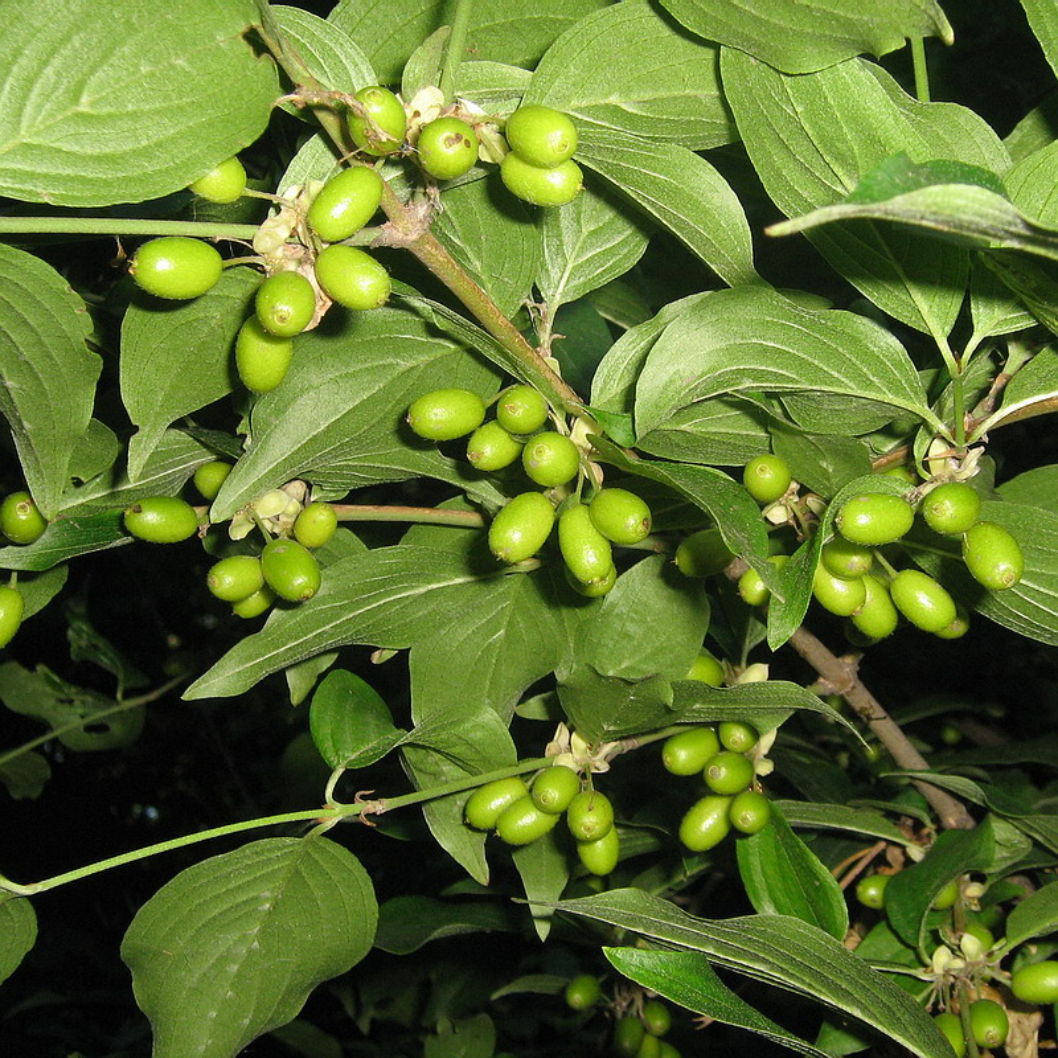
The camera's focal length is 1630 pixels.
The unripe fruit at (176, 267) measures one centimetre across.
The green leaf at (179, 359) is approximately two centimetres in width.
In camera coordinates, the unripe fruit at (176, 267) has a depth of twenty-six centimetres.
